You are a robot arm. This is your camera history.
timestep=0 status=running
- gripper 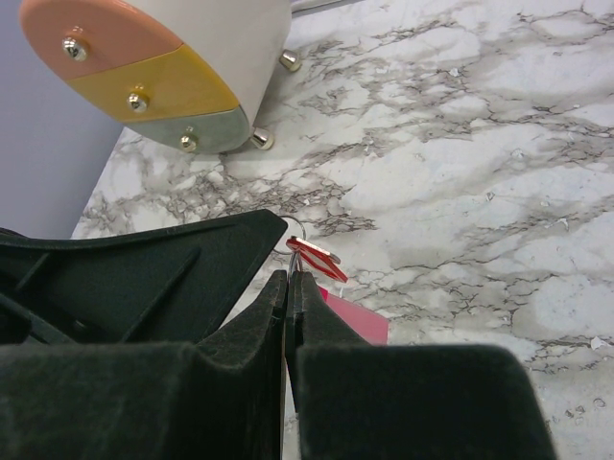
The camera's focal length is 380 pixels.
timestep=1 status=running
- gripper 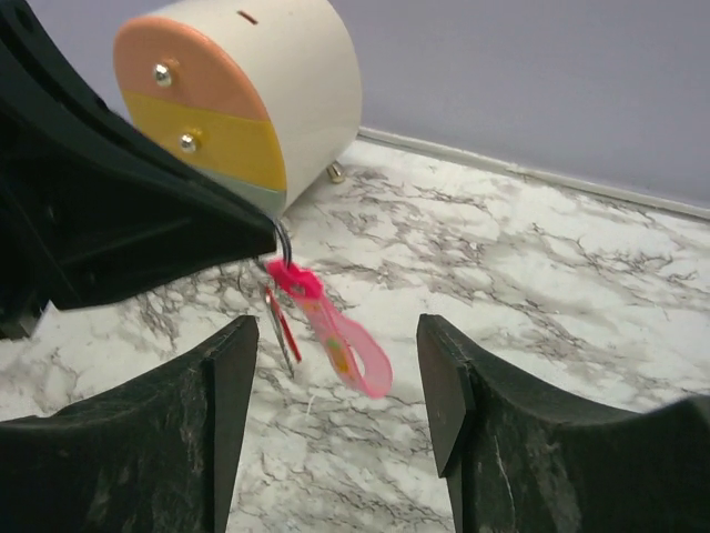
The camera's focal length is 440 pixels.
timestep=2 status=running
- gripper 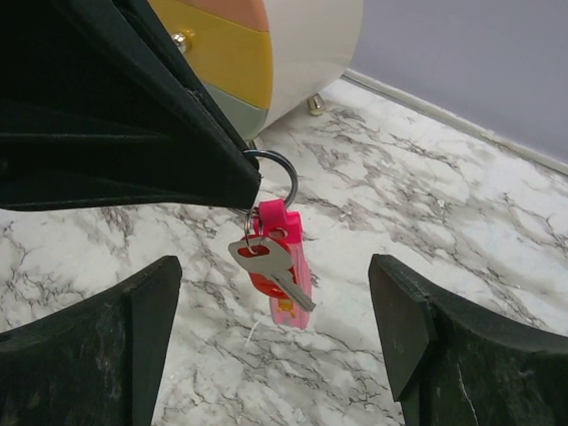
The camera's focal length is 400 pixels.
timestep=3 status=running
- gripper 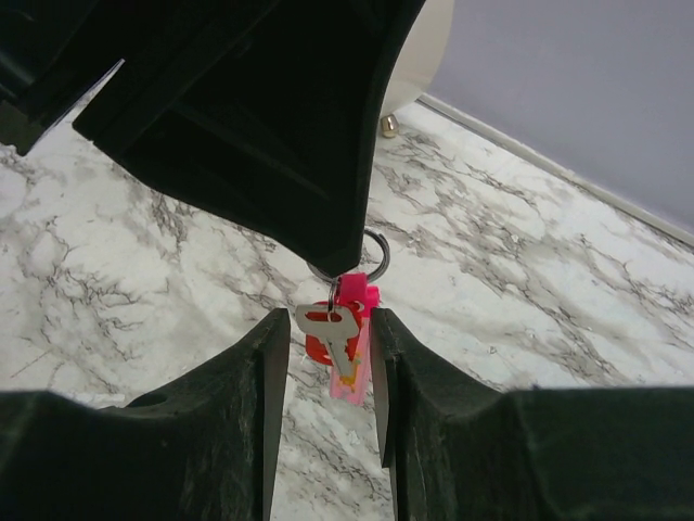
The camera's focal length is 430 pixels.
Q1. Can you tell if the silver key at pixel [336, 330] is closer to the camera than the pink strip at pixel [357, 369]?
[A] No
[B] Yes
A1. [B] Yes

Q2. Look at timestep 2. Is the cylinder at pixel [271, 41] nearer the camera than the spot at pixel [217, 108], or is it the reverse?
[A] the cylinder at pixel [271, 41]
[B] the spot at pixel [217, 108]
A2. [B] the spot at pixel [217, 108]

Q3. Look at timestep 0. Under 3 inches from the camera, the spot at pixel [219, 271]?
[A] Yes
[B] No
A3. [B] No

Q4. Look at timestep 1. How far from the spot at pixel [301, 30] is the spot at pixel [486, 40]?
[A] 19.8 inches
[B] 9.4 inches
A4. [B] 9.4 inches

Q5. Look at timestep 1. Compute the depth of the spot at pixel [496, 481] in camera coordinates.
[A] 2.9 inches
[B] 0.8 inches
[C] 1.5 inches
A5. [A] 2.9 inches

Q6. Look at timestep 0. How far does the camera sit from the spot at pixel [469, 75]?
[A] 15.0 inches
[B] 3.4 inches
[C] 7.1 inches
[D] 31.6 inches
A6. [A] 15.0 inches

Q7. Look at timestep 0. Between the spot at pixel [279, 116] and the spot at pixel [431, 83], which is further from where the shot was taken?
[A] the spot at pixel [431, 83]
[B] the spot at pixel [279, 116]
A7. [B] the spot at pixel [279, 116]

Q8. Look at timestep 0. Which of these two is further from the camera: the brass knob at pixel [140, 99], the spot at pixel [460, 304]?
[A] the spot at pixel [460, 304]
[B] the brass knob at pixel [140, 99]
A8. [B] the brass knob at pixel [140, 99]

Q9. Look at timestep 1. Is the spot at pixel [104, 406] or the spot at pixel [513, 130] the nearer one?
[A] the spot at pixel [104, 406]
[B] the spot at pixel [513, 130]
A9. [A] the spot at pixel [104, 406]

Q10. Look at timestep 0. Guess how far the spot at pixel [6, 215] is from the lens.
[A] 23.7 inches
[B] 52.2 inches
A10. [A] 23.7 inches

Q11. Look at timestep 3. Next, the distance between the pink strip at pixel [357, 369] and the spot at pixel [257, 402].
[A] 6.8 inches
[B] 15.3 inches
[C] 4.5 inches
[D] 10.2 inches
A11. [C] 4.5 inches

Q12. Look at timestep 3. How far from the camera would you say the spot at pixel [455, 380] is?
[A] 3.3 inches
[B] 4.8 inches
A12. [A] 3.3 inches

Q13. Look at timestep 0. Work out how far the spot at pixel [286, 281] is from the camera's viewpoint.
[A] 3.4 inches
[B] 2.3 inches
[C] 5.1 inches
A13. [C] 5.1 inches

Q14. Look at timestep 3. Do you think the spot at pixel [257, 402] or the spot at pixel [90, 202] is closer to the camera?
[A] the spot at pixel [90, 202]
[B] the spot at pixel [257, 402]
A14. [B] the spot at pixel [257, 402]

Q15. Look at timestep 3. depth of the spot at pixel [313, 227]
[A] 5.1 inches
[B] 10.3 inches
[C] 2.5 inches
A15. [A] 5.1 inches

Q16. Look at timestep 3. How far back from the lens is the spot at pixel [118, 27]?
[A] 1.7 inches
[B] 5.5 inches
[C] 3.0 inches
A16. [C] 3.0 inches

